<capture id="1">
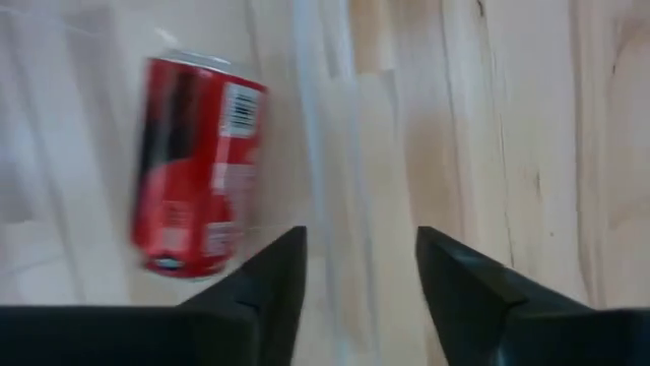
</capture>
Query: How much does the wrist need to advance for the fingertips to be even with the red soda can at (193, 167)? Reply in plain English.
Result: Close to 56 mm.
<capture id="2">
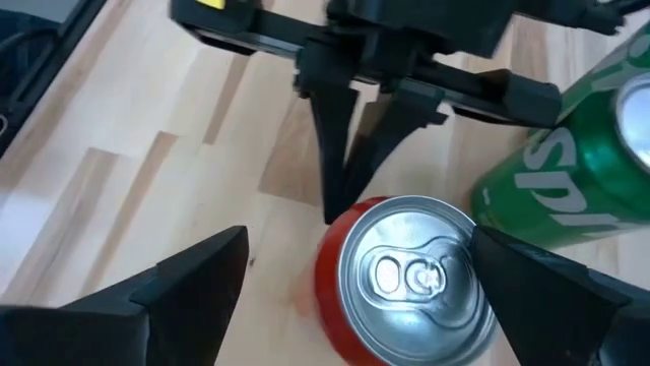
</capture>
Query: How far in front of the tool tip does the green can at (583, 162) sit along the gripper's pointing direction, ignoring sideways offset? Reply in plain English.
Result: Looks like 38 mm.
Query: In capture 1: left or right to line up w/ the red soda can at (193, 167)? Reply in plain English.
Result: Easy: left.
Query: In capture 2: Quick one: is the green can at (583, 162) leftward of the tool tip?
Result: No.
